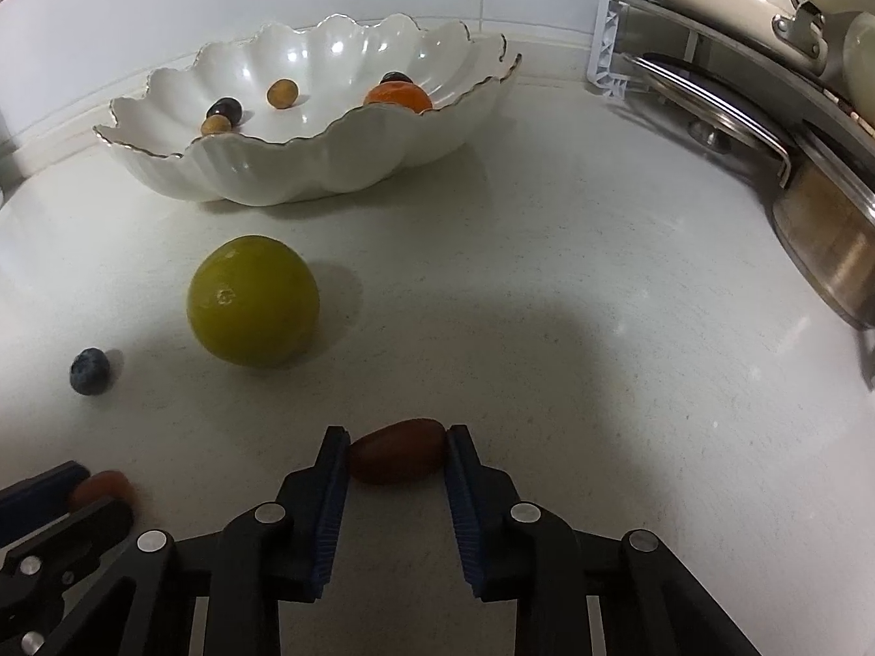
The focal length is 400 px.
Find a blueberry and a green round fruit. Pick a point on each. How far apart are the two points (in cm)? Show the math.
Blueberry: at (90, 370), depth: about 13.9 cm
Green round fruit: at (252, 300), depth: about 12.4 cm
Offset across the image: about 9.3 cm
Depth offset = 13.9 - 12.4 = 1.5 cm
Distance = sqrt(offset across the image^2 + depth offset^2) = sqrt(9.3^2 + 1.5^2) = 9.4 cm
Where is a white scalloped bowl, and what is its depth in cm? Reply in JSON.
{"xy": [286, 168], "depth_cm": 15.8}
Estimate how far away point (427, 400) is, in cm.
14.3
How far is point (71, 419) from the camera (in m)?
0.137
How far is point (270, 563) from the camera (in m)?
0.068
